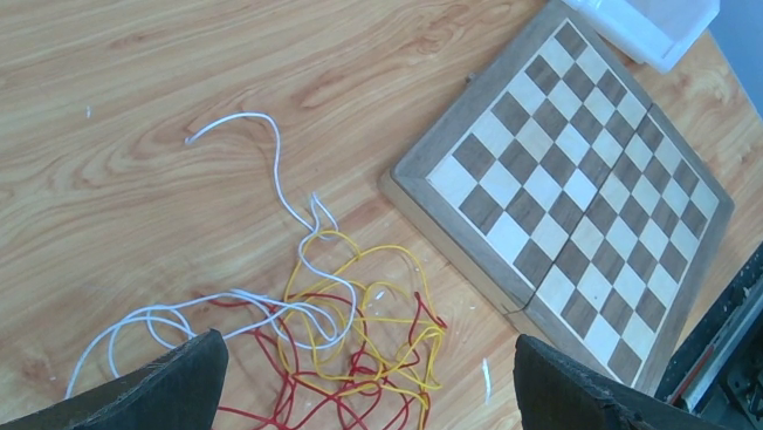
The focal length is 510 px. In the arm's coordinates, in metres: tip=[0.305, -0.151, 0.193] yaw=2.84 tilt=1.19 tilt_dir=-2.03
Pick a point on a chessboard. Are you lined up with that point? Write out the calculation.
Chessboard: pixel (554, 184)
Going straight down, the gripper lands at: (259, 385)
Gap right in the image ≈ 0.229 m
Gap up in the image ≈ 0.171 m
Image right, in the arm's axes = (cos(yaw), sin(yaw)) = (cos(2.84), sin(2.84)) = (-0.955, 0.297)
Image up, in the arm's axes = (-sin(yaw), cos(yaw)) = (-0.297, -0.955)
Move = gap right * image right + gap up * image up = 0.229 * (-0.955, 0.297) + 0.171 * (-0.297, -0.955) = (-0.269, -0.095) m
Target = tip + move = (0.305, -0.151) + (-0.269, -0.095) = (0.036, -0.246) m
Length of the move = sqrt((-0.269)^2 + (-0.095)^2) = 0.285 m
Lined up (within 0.02 m)? 0.285 >= 0.02, so no
